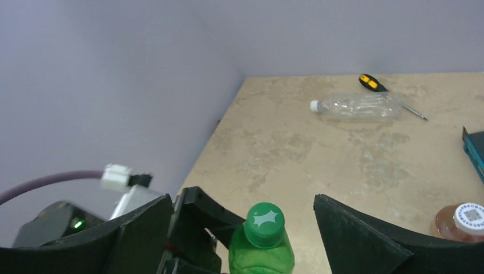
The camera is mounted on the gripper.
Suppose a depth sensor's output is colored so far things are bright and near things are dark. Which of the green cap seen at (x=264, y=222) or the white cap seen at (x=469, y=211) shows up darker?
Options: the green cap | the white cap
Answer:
the green cap
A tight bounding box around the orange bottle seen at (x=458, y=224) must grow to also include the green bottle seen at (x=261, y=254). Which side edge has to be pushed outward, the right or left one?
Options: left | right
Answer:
left
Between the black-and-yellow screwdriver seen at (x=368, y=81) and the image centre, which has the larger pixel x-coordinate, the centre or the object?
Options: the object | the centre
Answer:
the object
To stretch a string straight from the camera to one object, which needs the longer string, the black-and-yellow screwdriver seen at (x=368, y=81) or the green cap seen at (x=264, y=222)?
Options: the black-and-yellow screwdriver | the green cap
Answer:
the black-and-yellow screwdriver
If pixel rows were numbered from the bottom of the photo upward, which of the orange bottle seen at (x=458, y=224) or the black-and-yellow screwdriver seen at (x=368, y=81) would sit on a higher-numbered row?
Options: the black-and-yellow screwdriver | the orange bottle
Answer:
the black-and-yellow screwdriver
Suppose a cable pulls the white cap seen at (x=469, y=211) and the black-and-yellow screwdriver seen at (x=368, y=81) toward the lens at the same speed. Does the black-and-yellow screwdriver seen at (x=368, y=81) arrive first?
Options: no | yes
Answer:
no
